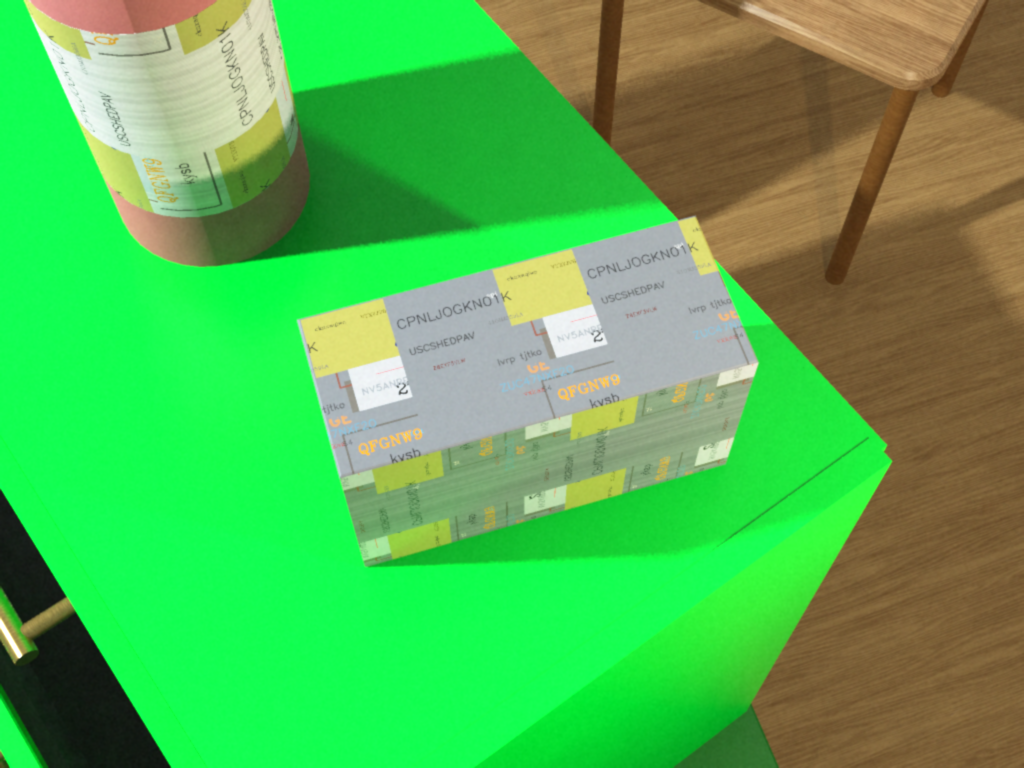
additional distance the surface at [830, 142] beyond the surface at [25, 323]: 149.8cm.
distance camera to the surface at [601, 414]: 51.0cm.
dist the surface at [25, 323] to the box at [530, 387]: 25.0cm.
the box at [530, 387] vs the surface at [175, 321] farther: The surface at [175, 321].
